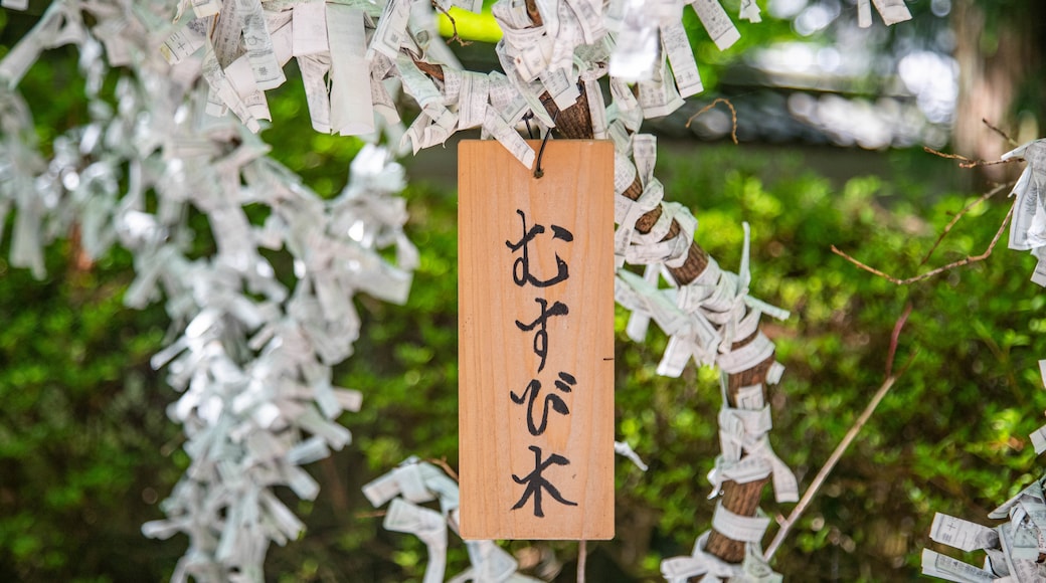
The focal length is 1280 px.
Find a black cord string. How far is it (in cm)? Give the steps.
Location: (542, 151)
Opposite edges: (534, 177), (556, 110)
Span in pixels = √((556 − 534)² + (177 − 110)²) = 71 px
Actual span ≈ 5.1 cm
Depth = focal length × actual span ÷ span in pixels = 1280 × 5.1 ÷ 71 = 91.9 cm
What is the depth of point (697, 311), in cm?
103.7
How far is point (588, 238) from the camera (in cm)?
92.3
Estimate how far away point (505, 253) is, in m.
0.929
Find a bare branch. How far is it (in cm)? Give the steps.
Location: (844, 442)
Opposite edges: (768, 559), (909, 304)
Span in pixels = √((909 − 768)² + (559 − 304)²) = 291 px
Actual span ≈ 24.6 cm
Depth = focal length × actual span ÷ span in pixels = 1280 × 24.6 ÷ 291 = 108.2 cm
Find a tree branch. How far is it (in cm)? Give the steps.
Location: (936, 269)
Opposite edges: (838, 255), (1001, 236)
Span in pixels = √((1001 − 838)² + (255 − 236)²) = 164 px
Actual span ≈ 12.0 cm
Depth = focal length × actual span ÷ span in pixels = 1280 × 12.0 ÷ 164 = 93.7 cm
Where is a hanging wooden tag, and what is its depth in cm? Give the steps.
Location: (537, 341)
Opposite edges: (537, 143), (537, 538)
Span in pixels = 538 − 143 = 395 px
Actual span ≈ 28.7 cm
Depth = focal length × actual span ÷ span in pixels = 1280 × 28.7 ÷ 395 = 93.0 cm
